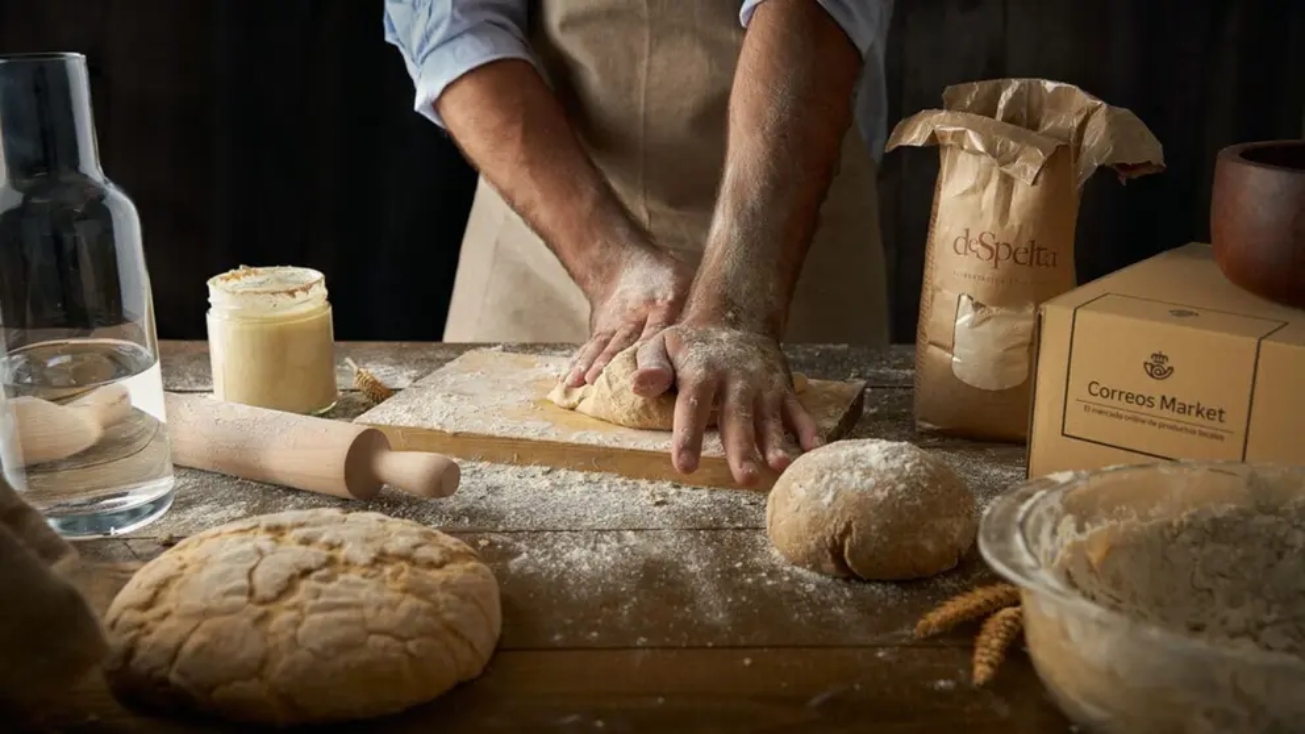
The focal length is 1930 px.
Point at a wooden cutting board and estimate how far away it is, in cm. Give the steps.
Position in the image: (553, 433)
Endpoints: (363, 413), (845, 433)
Size in the image = √((845 - 363)² + (433 - 413)²) = 482 px
Real size ≈ 37.2 cm
Depth = focal length × real size / size in the image = 1930 × 37.2 / 482 = 149.0 cm
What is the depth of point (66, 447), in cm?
130.1
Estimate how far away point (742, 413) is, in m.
1.411
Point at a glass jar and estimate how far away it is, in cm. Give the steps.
Position in the image: (272, 338)
Endpoints: (244, 266), (303, 413)
Size in the image = √((303 - 244)² + (413 - 266)²) = 158 px
Real size ≈ 12.6 cm
Depth = focal length × real size / size in the image = 1930 × 12.6 / 158 = 153.9 cm
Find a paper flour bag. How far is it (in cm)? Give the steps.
Position in the image: (1004, 237)
Endpoints: (951, 432), (1046, 82)
Size in the image = √((1046 - 951)² + (432 - 82)²) = 363 px
Real size ≈ 27.2 cm
Depth = focal length × real size / size in the image = 1930 × 27.2 / 363 = 144.6 cm
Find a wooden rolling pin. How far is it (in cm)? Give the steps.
Position in the image: (300, 450)
Endpoints: (169, 424), (455, 482)
Size in the image = √((455 - 169)² + (482 - 424)²) = 292 px
Real size ≈ 21.0 cm
Depth = focal length × real size / size in the image = 1930 × 21.0 / 292 = 138.8 cm
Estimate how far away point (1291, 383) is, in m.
1.225
